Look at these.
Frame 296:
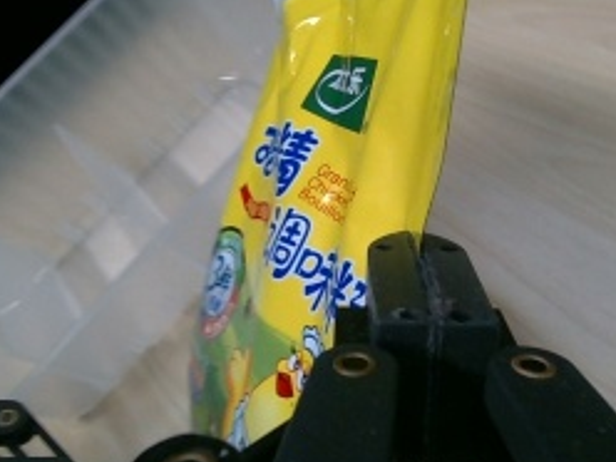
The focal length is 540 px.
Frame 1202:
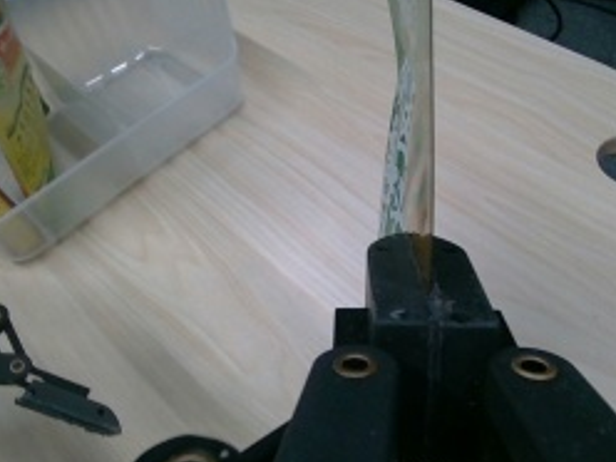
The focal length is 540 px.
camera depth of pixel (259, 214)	15.0 inches
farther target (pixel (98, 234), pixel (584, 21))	Pixel (584, 21)
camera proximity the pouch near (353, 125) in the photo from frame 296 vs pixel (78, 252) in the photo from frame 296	The pouch near (353, 125) in the photo from frame 296
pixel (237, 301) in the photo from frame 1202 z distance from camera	13.5 inches
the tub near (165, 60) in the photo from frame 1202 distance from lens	19.5 inches
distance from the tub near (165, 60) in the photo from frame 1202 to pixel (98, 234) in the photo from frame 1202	7.4 inches
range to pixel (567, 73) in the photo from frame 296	9.7 inches
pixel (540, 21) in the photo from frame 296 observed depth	10.7 inches
